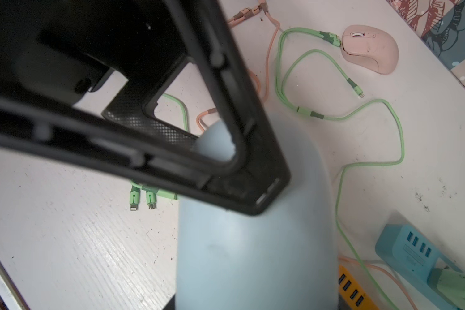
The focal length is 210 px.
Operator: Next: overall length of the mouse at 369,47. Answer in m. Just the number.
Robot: 0.102
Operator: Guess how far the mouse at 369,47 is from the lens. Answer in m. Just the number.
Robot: 0.339
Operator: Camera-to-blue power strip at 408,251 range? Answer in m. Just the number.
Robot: 0.273
